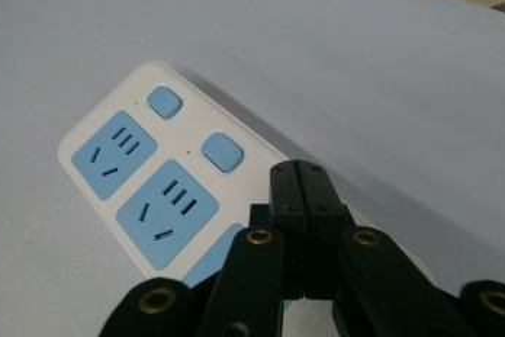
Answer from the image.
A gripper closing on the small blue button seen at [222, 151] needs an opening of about 1.2cm.
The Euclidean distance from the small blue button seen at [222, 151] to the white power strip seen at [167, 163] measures 2.5cm.
